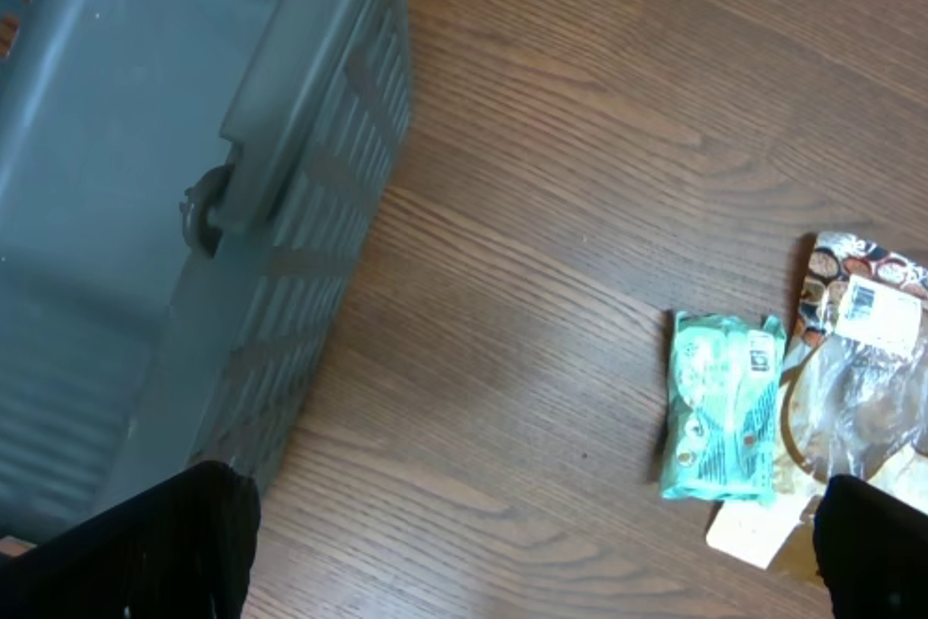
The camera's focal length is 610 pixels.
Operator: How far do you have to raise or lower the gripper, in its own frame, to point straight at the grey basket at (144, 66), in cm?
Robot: Shift 3.0 centimetres up.
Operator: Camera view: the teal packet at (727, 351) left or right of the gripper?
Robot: right
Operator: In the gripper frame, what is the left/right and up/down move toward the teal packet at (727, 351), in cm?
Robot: It's 12.8 centimetres right and 13.7 centimetres down.
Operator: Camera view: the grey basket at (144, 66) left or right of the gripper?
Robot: left
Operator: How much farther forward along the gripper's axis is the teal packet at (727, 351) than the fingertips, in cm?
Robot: 26.1 centimetres more.
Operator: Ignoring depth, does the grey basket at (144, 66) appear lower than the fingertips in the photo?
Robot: No.
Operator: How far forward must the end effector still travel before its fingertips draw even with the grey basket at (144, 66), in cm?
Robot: Looks like 33.2 centimetres.
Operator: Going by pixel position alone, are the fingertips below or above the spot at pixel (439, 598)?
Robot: The fingertips appear above the spot at pixel (439, 598) in the image.
